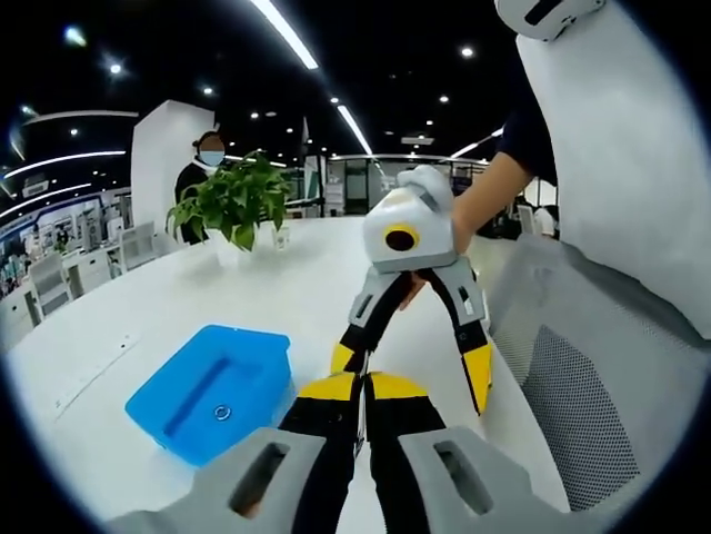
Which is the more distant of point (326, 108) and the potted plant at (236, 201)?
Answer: point (326, 108)
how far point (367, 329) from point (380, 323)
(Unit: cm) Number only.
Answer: 1.5
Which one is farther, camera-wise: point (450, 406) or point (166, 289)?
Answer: point (166, 289)
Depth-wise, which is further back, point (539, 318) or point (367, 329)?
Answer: point (539, 318)
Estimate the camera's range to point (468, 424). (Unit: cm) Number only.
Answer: 16.7
